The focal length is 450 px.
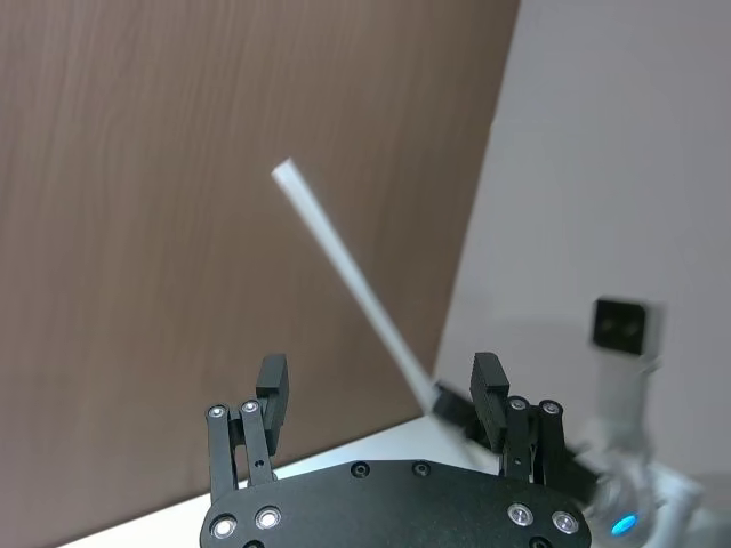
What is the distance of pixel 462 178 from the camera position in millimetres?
806

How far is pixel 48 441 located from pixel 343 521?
1.229 feet

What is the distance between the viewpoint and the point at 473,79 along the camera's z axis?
755 millimetres

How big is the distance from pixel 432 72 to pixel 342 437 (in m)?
0.58

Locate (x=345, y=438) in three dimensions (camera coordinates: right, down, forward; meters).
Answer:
(-0.031, 0.262, 0.721)

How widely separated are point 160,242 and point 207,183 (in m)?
0.07

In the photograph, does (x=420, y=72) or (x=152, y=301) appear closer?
(x=152, y=301)

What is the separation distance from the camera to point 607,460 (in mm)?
330

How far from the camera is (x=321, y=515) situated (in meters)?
0.11

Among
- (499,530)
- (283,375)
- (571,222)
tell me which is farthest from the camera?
(571,222)

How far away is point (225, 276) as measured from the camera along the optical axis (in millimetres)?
467

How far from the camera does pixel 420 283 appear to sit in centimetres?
78.4

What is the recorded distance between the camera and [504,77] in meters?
0.83

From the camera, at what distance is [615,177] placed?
0.72m

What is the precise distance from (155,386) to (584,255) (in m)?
0.66

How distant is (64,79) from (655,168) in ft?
2.48

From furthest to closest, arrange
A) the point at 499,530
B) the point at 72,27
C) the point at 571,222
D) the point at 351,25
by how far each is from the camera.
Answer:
the point at 571,222
the point at 351,25
the point at 72,27
the point at 499,530

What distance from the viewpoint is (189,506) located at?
48.9cm

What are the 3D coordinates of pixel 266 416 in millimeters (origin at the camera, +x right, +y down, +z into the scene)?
(-35, 50, 160)

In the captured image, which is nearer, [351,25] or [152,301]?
[152,301]

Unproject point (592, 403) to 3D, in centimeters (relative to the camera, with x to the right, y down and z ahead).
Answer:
(37.4, 20.9, 73.3)

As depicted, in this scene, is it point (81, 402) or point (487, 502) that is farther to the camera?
point (81, 402)

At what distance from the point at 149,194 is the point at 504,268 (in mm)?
625
